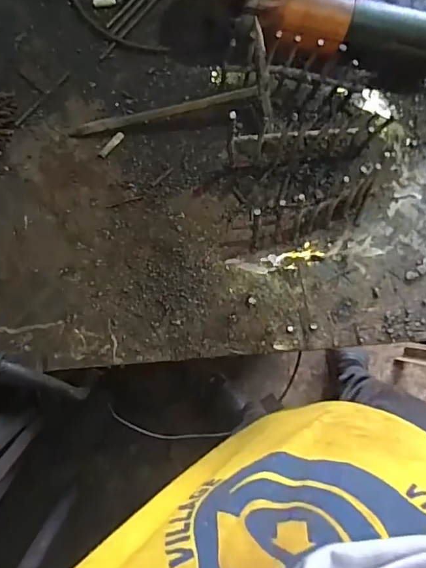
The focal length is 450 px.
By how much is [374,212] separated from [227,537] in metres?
0.34

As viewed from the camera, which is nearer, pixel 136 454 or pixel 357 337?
pixel 357 337

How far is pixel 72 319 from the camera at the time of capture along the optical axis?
1.477ft

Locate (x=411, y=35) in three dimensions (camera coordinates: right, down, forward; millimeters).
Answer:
(196, -246, 436)

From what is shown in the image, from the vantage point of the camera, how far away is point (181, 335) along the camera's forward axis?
1.489 ft

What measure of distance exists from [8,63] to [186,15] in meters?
0.21

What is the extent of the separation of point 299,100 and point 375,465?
36.5 cm

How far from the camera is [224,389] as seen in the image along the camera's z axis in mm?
1299

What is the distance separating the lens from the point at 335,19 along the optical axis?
0.43m

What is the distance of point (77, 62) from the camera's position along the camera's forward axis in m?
0.48

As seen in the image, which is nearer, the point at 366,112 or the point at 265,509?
the point at 265,509

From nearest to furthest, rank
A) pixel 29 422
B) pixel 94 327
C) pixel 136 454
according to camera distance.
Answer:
pixel 94 327, pixel 29 422, pixel 136 454

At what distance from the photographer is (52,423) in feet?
3.88

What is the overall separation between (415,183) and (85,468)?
112.3 cm

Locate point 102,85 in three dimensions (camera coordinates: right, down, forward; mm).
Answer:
(-126, -226, 480)

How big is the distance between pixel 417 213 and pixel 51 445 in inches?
42.45

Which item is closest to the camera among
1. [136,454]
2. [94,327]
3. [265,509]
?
[265,509]

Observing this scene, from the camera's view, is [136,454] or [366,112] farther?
[136,454]

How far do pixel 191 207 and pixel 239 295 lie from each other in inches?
4.18

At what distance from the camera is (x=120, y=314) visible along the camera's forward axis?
0.46m

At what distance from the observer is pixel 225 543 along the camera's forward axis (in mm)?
262

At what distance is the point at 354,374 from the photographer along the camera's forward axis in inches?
47.41

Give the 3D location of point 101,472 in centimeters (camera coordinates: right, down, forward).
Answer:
(-31.0, 51.2, 126.3)
